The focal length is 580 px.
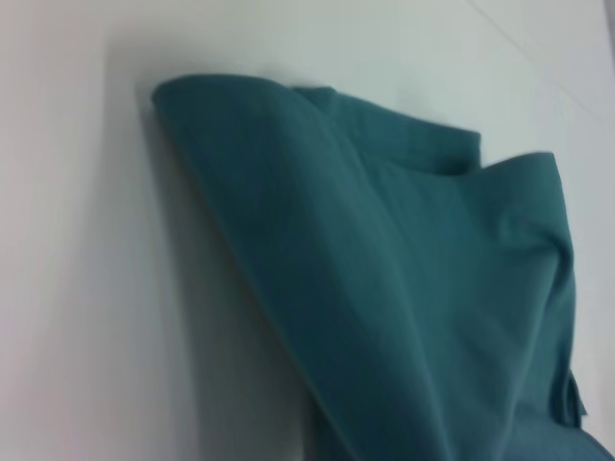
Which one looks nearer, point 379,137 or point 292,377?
point 292,377

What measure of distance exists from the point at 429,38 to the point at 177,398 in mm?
293

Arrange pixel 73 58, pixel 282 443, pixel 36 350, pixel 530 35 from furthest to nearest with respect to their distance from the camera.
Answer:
pixel 530 35 > pixel 282 443 > pixel 73 58 > pixel 36 350

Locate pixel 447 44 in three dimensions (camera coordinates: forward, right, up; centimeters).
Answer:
(40.4, 10.0, 13.0)

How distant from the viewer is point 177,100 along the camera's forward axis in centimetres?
21.4

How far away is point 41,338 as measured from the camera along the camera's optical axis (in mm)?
165

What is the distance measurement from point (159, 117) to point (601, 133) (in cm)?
58.0

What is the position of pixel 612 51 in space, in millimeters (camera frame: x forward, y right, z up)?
(764, 403, 237)

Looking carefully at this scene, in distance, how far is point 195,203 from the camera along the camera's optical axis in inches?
8.51

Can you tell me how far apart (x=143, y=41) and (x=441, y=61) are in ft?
0.779

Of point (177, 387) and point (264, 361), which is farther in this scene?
point (264, 361)

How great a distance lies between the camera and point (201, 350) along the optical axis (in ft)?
0.670

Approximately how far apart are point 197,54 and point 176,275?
91 mm

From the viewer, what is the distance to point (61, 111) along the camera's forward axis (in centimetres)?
18.7

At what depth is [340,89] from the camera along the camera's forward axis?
30.2 cm

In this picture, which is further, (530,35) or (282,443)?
(530,35)

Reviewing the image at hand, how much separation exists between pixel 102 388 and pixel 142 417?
0.055 ft

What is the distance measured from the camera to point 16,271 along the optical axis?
16.4 centimetres

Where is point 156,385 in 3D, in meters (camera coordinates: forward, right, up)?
(0.189, -0.047, -0.049)

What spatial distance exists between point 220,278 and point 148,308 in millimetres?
33

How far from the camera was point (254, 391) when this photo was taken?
0.718ft

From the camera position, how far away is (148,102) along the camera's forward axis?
21.1cm

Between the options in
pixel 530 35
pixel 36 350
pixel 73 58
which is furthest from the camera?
pixel 530 35
